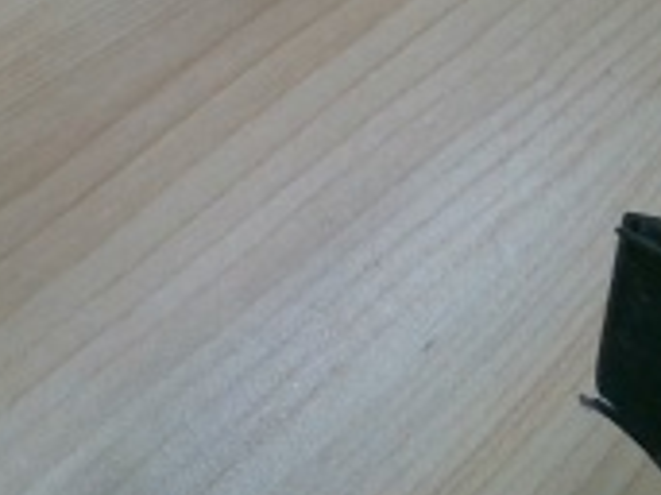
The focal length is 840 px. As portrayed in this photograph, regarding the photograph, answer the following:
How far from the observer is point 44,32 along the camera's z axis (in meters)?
0.194

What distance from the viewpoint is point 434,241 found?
0.586 feet

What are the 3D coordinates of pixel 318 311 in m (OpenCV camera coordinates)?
(-0.003, 0.013, 0.169)

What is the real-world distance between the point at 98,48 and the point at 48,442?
0.307 feet

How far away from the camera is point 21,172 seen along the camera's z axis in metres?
0.177

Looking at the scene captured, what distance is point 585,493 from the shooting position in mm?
160

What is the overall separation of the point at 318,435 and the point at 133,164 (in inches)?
2.76

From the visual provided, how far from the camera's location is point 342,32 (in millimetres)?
201

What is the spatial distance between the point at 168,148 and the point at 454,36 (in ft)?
0.239

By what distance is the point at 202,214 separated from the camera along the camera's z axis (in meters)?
0.177

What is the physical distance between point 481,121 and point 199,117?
0.062 m

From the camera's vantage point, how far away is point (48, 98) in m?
0.186

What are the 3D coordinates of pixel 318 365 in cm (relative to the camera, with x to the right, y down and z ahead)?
(-0.3, 2.3, 16.5)

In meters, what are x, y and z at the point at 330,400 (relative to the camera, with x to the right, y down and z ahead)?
(-0.001, 0.029, 0.162)

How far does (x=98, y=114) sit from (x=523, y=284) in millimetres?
98

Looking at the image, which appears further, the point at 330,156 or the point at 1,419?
the point at 330,156

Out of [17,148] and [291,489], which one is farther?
[17,148]

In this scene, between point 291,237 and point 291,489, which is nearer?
point 291,489

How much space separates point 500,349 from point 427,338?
0.045ft

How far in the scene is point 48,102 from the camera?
18.5 cm

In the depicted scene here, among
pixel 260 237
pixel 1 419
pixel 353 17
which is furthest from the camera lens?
pixel 353 17

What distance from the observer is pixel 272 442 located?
0.516 feet

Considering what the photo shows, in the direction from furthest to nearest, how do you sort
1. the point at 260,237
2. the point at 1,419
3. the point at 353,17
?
1. the point at 353,17
2. the point at 260,237
3. the point at 1,419
